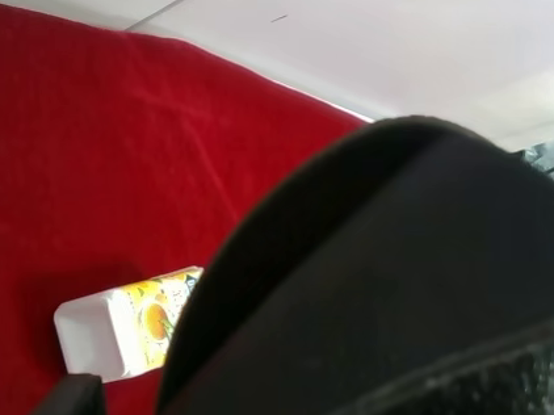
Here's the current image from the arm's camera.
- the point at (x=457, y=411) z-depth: 0.067 m
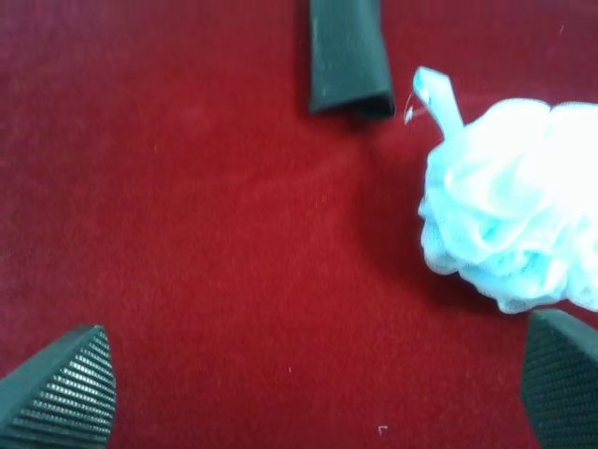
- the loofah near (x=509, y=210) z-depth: 0.319 m
